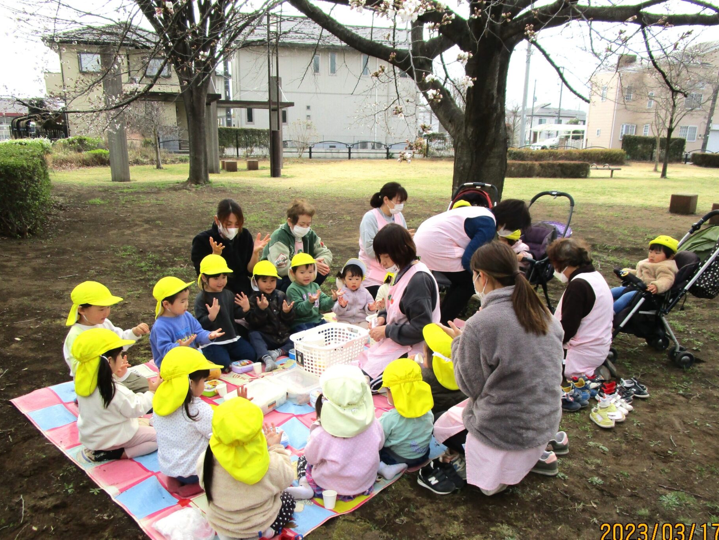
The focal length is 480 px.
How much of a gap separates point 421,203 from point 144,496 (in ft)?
36.5

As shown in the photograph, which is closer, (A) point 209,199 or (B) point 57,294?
(B) point 57,294

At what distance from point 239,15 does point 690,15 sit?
595 centimetres

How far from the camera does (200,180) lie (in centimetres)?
1533

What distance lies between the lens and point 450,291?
15.6ft

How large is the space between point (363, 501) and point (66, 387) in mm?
2546

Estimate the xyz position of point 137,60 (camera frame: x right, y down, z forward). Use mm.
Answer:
(-3644, -3434, 7873)

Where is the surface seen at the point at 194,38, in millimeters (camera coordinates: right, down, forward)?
(-2124, -2975, 6145)

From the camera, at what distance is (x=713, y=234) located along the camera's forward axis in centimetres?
453

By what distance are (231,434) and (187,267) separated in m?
5.29

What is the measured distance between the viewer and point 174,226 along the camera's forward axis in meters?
9.51

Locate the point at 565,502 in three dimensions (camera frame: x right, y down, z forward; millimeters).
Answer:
(1126, 1268, 2599)

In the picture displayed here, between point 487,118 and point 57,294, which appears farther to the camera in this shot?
point 487,118

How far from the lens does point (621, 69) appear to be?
50.2ft

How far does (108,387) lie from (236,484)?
103 cm

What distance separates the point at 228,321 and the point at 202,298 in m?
0.29

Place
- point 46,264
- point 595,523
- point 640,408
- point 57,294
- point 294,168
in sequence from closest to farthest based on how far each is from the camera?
point 595,523, point 640,408, point 57,294, point 46,264, point 294,168

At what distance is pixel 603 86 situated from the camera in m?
9.14

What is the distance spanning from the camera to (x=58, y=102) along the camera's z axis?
25.3ft

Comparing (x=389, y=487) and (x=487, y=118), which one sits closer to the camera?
(x=389, y=487)

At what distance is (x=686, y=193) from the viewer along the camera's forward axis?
1285 centimetres

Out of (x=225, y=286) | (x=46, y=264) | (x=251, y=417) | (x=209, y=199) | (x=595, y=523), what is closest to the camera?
(x=251, y=417)

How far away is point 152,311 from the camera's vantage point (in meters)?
5.18
